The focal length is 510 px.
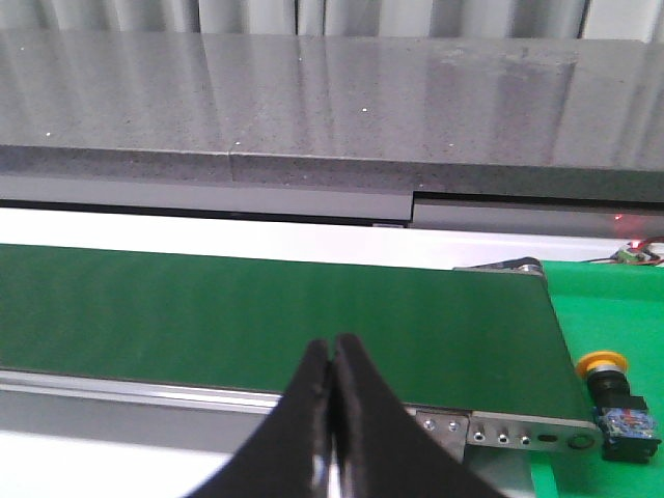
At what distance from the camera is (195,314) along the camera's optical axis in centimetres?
41.1

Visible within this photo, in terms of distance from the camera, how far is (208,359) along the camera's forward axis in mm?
370

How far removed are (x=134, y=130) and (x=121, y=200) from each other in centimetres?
9.4

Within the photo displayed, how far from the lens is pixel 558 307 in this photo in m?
0.508

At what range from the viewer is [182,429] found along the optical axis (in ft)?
1.334

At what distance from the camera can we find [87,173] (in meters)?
0.651

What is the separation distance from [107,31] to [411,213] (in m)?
0.878

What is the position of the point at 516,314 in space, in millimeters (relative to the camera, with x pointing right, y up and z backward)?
(148, -62, -406)

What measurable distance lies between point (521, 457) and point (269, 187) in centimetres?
40.4

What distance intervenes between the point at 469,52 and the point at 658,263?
22.76 inches

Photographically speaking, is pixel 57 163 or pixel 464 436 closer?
pixel 464 436

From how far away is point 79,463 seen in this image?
0.382 metres

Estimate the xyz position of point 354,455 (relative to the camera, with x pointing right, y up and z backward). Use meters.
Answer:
(0.004, -0.030, -0.071)

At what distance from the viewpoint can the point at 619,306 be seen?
0.508 m

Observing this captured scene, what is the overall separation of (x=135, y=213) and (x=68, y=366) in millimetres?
350

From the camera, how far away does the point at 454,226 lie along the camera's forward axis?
64.4 centimetres

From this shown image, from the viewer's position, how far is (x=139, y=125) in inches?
26.98

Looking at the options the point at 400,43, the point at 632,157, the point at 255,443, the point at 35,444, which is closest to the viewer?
the point at 255,443

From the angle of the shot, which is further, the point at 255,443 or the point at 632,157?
the point at 632,157

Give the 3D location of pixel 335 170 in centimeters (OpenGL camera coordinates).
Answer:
(0.8, 7.8, -60.2)

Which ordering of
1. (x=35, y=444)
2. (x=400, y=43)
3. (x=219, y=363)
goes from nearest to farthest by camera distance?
(x=219, y=363)
(x=35, y=444)
(x=400, y=43)

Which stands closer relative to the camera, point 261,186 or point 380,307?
point 380,307

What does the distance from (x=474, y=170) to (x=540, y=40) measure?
624 mm
